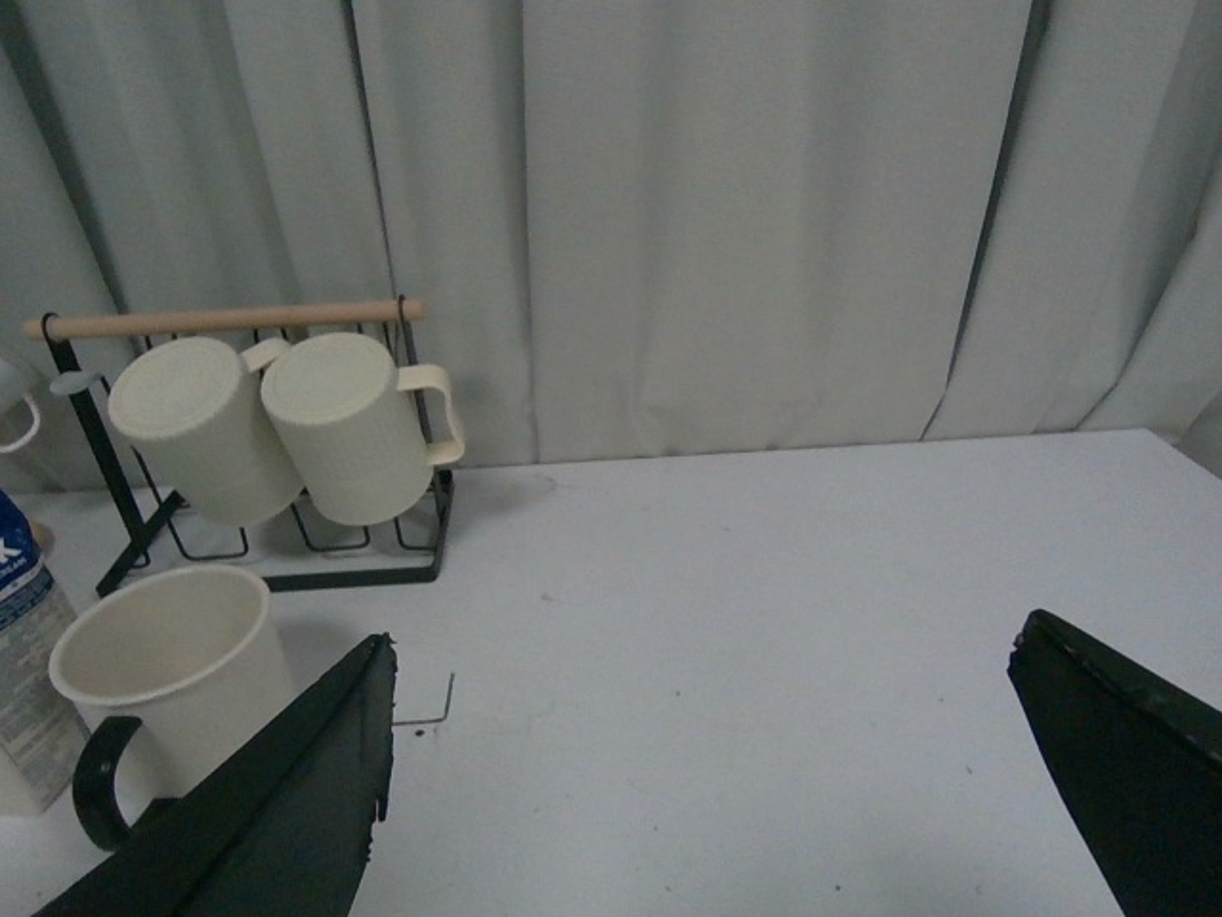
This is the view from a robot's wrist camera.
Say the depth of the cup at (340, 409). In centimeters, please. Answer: Looks like 41.9 cm.
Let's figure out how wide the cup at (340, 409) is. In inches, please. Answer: About 4.0 in.
